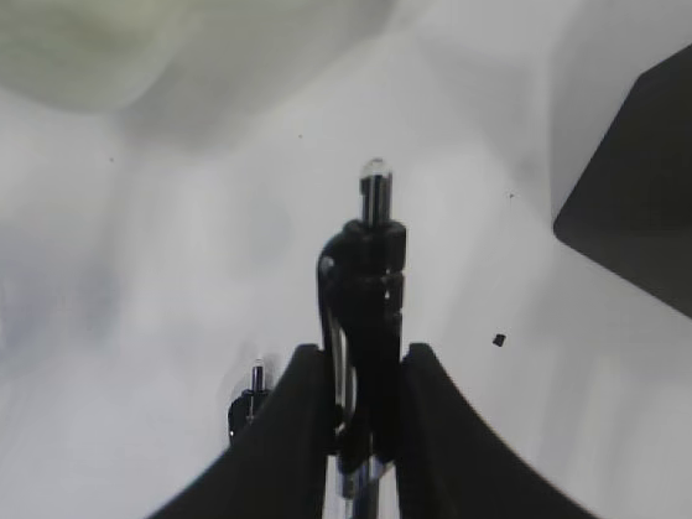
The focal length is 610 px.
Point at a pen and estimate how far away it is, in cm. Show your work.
Location: (369, 283)
Opposite edges: (324, 355), (400, 358)
Size in the image = √((400 - 324)² + (358 - 355)²) = 76 px
True size ≈ 1.3 cm
Distance = focal length × true size / size in the image = 610 × 1.3 / 76 = 10.4 cm
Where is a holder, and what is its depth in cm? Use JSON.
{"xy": [672, 197], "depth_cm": 15.2}
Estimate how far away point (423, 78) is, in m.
0.237
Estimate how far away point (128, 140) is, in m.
0.236
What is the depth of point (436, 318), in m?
0.236
